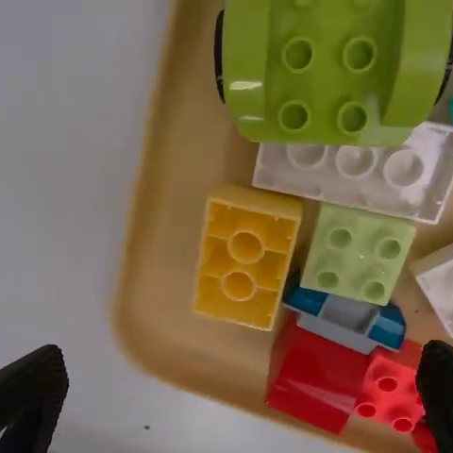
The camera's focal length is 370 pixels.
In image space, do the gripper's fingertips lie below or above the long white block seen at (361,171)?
below
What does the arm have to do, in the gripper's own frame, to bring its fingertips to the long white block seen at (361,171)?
right: 4.2 cm, up: 3.4 cm, forward: 5.6 cm
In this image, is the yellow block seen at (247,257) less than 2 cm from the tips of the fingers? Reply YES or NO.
NO
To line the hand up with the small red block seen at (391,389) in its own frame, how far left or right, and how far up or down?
right: 6.3 cm, down: 5.6 cm
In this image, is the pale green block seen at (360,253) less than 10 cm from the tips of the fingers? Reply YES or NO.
YES
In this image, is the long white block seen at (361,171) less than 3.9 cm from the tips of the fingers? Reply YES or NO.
NO
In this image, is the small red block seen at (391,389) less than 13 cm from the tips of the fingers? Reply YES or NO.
YES
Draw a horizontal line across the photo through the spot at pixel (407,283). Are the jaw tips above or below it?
below
